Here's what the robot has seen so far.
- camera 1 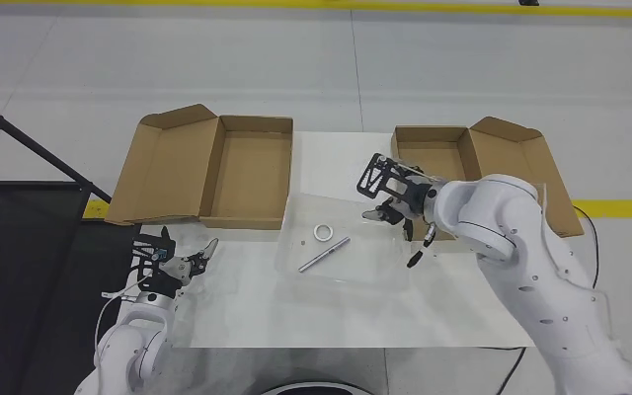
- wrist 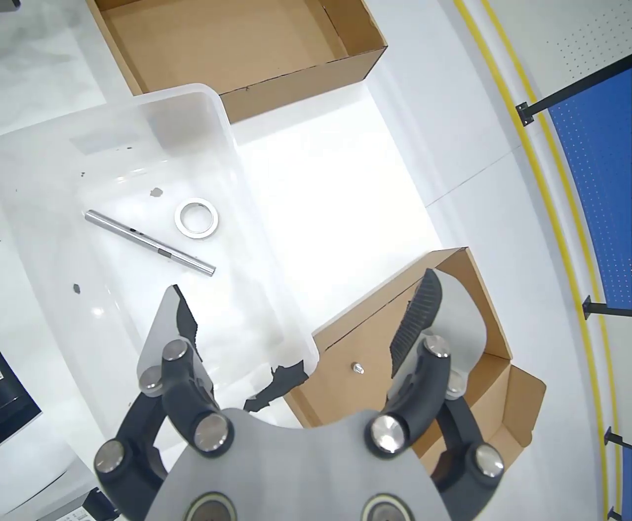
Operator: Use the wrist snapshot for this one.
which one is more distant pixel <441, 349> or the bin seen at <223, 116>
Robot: bin seen at <223, 116>
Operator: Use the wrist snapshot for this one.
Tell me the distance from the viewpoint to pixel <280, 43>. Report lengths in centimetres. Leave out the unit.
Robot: 33.8
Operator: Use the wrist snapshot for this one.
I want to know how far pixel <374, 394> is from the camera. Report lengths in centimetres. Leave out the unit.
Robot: 36.4
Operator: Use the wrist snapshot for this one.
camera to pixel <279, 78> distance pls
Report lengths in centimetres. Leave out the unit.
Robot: 27.2
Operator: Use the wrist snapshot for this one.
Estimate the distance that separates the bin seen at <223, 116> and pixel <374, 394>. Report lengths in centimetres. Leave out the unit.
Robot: 41.7
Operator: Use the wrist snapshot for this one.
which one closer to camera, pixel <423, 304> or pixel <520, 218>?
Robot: pixel <423, 304>
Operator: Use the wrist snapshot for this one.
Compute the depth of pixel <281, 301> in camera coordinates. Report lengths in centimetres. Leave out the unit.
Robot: 33.1
